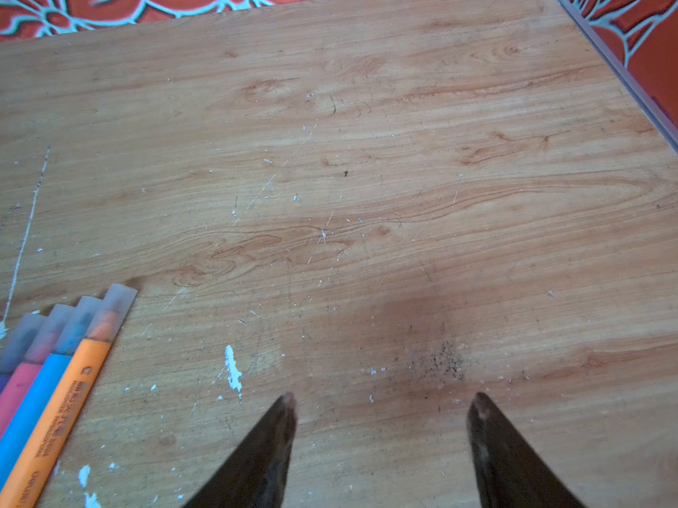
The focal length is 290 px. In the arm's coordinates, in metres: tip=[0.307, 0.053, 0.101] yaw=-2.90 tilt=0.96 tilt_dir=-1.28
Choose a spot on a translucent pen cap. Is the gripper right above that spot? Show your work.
Translucent pen cap: pixel (118, 299)
Where the gripper would land: (389, 408)
Gap right in the picture ≈ -0.183 m
Gap up in the picture ≈ 0.064 m
Picture right, in the arm's axes = (cos(yaw), sin(yaw)) = (cos(-2.90), sin(-2.90)) = (-0.971, -0.239)
Picture up, in the arm's axes = (-sin(yaw), cos(yaw)) = (0.239, -0.971)
Move = gap right × picture right + gap up × picture up = -0.183 × (-0.971, -0.239) + 0.064 × (0.239, -0.971) = (0.193, -0.018) m
Goal = tip + move = (0.307, 0.053) + (0.193, -0.018) = (0.500, 0.035) m
Distance to move = √(0.193² + (-0.018)²) = 0.194 m
Lined up (within 0.02 m)? 0.194 ≥ 0.02, so no
